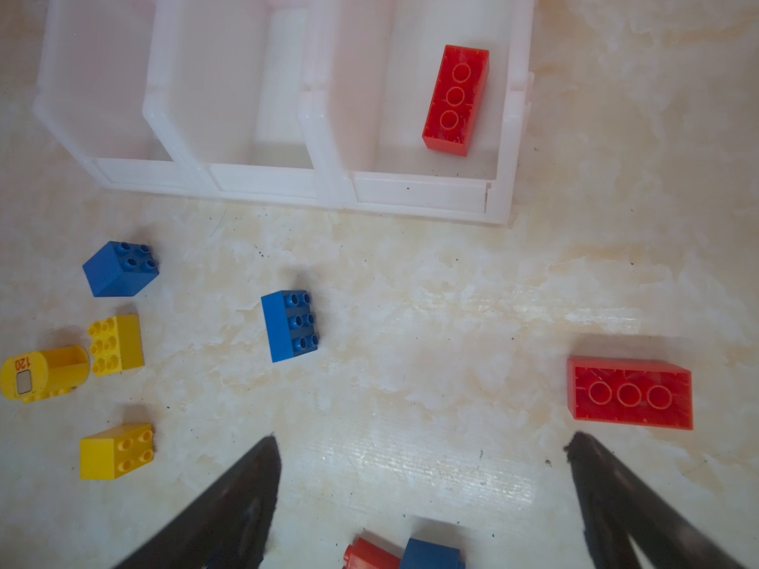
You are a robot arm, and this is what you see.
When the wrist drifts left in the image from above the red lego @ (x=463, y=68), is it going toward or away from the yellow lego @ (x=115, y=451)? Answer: toward
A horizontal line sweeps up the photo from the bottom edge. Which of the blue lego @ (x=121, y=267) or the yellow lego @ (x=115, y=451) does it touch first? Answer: the yellow lego
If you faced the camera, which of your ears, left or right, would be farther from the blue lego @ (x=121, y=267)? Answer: left
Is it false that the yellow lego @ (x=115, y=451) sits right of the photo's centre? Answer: yes
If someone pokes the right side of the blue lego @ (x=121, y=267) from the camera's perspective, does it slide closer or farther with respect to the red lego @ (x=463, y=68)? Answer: farther
